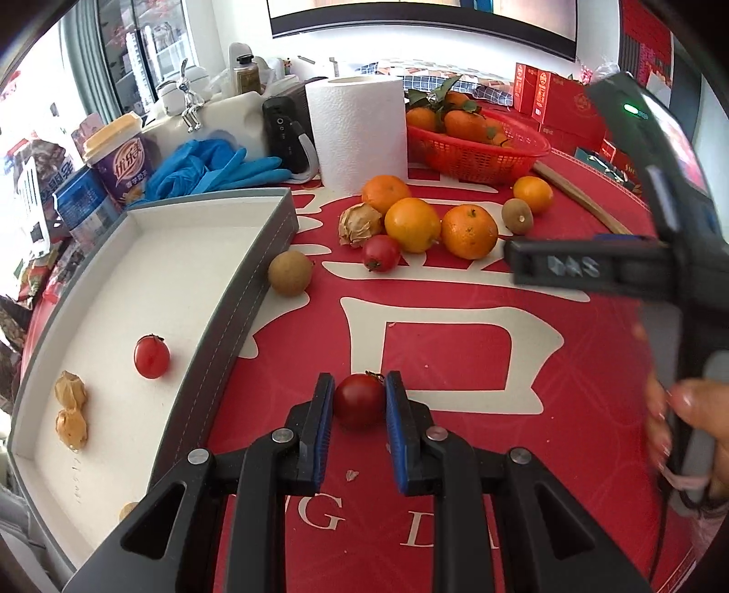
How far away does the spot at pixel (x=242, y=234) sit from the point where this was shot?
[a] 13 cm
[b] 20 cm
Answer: b
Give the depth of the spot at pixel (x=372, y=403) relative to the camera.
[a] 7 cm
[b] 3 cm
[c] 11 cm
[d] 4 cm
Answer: c
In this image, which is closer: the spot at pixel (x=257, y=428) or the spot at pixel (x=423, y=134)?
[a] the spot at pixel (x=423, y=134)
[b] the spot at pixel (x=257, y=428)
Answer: b
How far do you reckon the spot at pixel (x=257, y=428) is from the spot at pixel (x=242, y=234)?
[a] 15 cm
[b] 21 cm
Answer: a
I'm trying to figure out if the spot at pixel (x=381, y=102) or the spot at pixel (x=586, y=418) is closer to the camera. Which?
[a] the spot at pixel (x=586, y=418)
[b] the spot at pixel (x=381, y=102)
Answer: a
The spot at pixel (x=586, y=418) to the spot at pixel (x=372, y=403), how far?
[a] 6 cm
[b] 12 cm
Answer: b
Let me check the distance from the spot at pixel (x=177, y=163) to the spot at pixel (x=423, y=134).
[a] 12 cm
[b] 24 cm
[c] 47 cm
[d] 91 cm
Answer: b
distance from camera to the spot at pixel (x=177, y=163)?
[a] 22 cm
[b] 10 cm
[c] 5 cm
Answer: a
